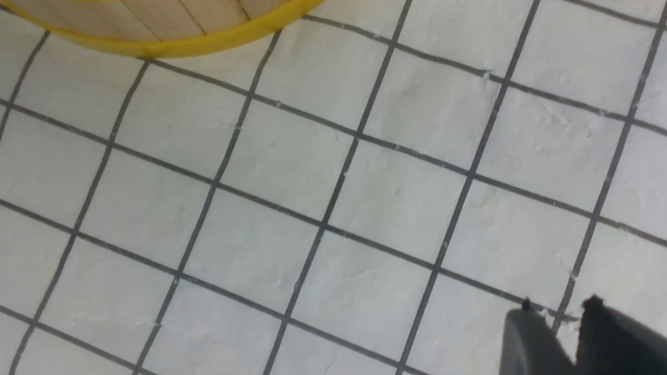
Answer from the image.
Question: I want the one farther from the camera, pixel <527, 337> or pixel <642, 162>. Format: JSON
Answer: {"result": "pixel <642, 162>"}

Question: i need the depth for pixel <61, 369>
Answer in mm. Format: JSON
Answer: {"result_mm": 235}

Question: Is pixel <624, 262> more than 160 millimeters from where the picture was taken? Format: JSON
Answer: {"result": true}

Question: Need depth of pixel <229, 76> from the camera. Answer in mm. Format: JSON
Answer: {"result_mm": 248}

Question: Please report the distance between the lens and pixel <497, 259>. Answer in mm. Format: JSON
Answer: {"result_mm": 225}

